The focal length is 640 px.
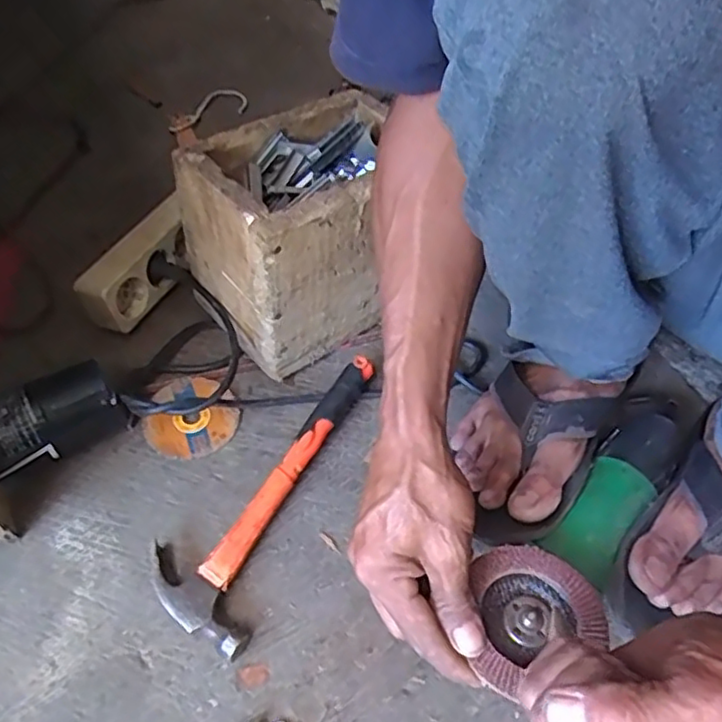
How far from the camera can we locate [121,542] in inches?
19.12

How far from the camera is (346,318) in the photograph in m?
0.58

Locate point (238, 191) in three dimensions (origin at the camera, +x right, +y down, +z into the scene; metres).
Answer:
(-0.092, -0.128, 0.479)

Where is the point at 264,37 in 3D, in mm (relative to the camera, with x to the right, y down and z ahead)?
(-156, -524, 1033)

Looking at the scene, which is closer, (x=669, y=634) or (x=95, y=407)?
(x=669, y=634)

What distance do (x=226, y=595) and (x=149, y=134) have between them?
0.63m

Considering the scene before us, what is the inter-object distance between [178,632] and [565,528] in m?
0.28

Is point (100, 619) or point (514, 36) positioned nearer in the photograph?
point (514, 36)

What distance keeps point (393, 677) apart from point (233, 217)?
0.35 meters

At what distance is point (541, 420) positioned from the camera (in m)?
0.48

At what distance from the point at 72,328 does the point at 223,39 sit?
643 mm

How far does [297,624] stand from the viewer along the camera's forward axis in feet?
1.49

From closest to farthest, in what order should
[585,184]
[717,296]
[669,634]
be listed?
[585,184] → [669,634] → [717,296]

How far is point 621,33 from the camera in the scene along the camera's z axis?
19.3 cm

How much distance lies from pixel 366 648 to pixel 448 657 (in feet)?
0.35

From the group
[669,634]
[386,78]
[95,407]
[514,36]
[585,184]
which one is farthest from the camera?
[95,407]

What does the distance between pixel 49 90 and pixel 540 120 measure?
0.84 m

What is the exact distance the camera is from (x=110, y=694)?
0.42 metres

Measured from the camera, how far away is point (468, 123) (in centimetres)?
27.0

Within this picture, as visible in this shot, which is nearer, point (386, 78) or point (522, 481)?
point (386, 78)

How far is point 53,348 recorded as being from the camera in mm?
587

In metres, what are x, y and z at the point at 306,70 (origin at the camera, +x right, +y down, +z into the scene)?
(-0.086, -0.459, 1.008)

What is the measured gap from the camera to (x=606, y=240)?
0.27 m
